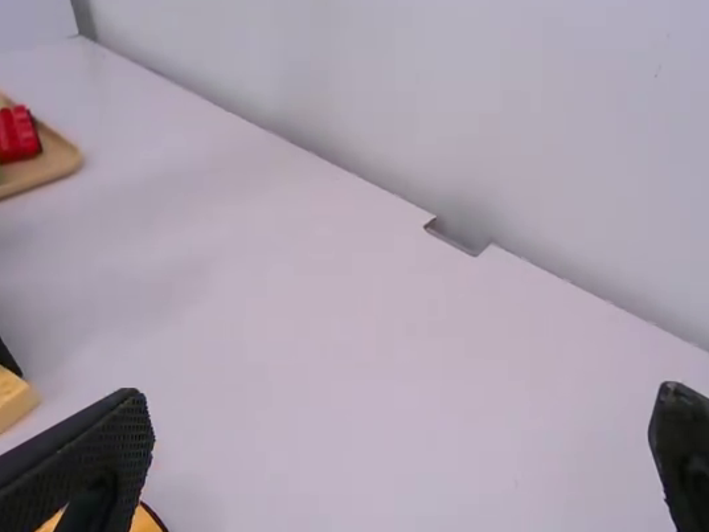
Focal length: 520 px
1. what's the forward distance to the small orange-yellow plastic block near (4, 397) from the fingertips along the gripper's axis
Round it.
Looks like 16 cm.
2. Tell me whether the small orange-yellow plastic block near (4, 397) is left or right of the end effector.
Pretty sure it's left.
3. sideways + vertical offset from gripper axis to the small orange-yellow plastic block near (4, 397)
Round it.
Move 24 cm to the left and 16 cm down.
